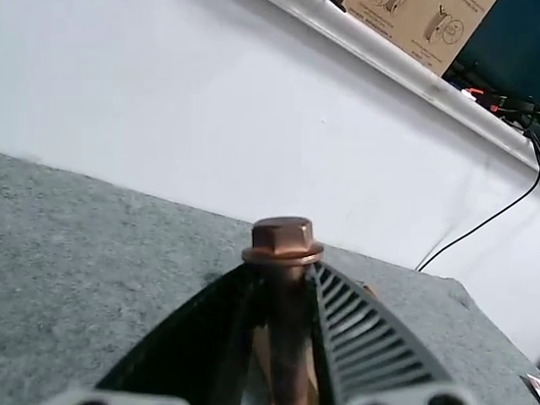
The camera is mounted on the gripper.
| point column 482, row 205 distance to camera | 27.8 in |
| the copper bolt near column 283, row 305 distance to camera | 4.4 in |
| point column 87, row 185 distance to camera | 17.4 in |
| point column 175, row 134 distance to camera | 18.5 in |
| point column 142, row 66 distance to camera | 16.7 in |
